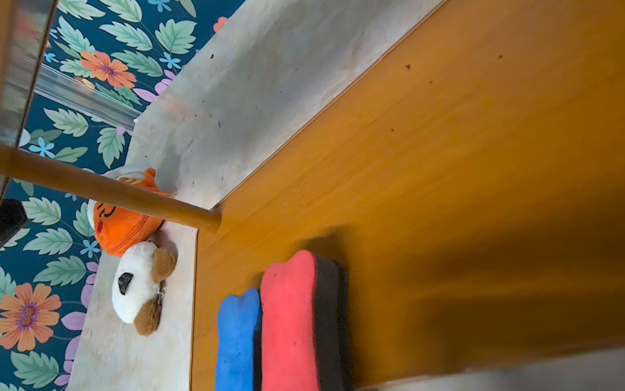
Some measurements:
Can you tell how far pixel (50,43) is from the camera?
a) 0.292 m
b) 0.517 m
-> b) 0.517 m
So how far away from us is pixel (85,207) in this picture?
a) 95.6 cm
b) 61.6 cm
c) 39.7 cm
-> b) 61.6 cm
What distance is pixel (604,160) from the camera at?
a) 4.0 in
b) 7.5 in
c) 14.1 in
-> a) 4.0 in
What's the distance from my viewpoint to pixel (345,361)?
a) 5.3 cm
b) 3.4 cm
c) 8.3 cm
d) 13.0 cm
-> d) 13.0 cm
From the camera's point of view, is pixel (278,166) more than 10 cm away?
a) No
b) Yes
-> b) Yes
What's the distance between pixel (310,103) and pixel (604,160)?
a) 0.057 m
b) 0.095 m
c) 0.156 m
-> c) 0.156 m
